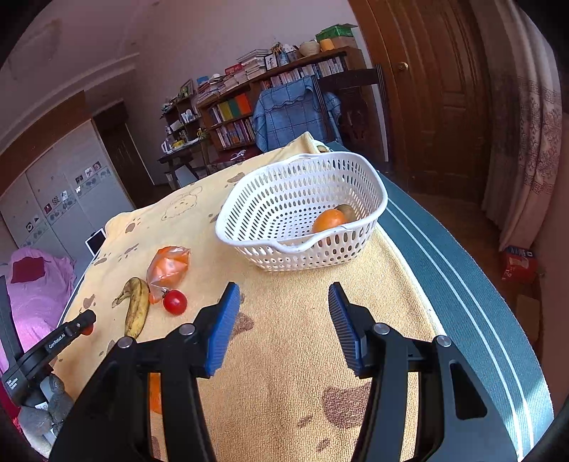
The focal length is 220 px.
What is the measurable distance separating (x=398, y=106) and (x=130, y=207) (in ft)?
12.82

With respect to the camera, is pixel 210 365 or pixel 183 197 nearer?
pixel 210 365

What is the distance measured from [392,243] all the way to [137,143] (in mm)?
5716

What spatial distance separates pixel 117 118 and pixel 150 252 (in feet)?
17.99

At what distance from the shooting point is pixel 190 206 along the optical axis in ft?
1.50

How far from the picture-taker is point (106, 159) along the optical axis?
8.523ft

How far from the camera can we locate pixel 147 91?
8.670ft

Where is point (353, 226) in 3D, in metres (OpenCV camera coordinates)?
(0.052, -0.005, 0.153)

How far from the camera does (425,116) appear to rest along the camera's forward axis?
102.0 cm

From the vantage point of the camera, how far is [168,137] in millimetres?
2672

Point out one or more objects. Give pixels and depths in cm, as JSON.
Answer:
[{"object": "white basket", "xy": [284, 199], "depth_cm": 30.8}, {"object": "kiwi", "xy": [346, 211], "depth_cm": 24.4}, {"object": "small tomato", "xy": [175, 302], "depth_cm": 22.0}, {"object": "banana", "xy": [137, 307], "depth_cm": 22.4}, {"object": "bag", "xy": [167, 264], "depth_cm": 24.2}]

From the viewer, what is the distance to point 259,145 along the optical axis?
4.742ft

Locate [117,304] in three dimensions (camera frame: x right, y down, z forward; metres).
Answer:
(-0.271, 0.117, 0.271)

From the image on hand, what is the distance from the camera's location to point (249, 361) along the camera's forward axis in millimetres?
164

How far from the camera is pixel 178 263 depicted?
248 mm

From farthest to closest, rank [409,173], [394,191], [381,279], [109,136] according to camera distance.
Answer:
[109,136], [409,173], [394,191], [381,279]

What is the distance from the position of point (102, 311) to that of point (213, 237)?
0.25 meters

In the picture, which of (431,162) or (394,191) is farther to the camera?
(431,162)
